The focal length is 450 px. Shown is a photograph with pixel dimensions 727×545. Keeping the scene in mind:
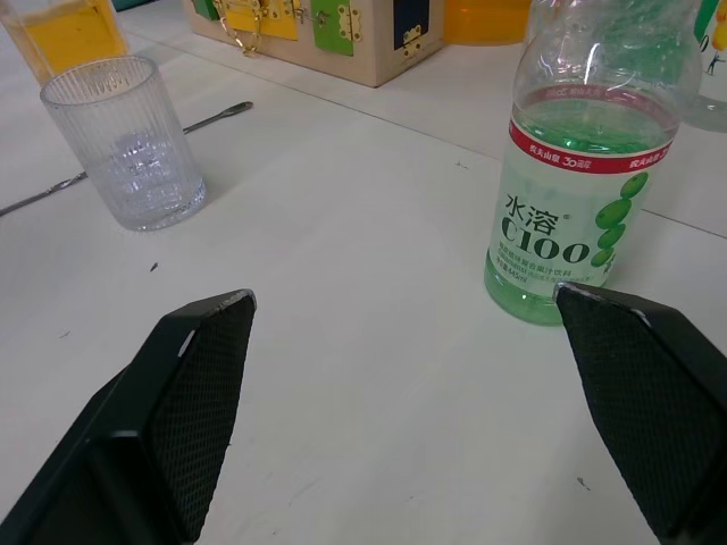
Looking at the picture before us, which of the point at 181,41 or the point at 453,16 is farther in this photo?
the point at 181,41

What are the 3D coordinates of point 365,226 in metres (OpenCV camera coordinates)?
(0.001, -0.027, 0.291)

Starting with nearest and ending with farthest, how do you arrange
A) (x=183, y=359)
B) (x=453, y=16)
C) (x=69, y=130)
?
(x=183, y=359), (x=69, y=130), (x=453, y=16)

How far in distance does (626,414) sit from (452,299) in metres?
0.168

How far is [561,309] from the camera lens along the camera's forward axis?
0.343 feet

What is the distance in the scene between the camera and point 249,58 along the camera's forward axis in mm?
496

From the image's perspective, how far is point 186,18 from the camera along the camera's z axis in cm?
60.0

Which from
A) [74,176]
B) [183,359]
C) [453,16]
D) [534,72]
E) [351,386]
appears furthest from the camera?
[453,16]

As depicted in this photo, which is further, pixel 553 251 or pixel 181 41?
pixel 181 41

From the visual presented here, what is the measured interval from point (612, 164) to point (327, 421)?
0.516 feet

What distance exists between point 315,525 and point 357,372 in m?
0.069

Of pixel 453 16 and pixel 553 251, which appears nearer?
pixel 553 251

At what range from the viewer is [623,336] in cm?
7.7

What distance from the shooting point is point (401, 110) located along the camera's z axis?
0.391m

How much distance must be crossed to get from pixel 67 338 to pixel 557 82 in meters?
0.270

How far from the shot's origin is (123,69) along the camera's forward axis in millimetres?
290

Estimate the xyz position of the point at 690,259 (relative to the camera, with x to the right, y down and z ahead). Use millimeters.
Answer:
(185, -5, 249)

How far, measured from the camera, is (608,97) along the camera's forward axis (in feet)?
0.495

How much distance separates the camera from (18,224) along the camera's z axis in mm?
317

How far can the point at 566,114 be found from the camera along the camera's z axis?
161 mm

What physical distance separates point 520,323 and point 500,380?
3.7 cm

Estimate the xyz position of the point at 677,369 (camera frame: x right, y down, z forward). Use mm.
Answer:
(46, 15, 64)

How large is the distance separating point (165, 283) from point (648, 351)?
26.0cm
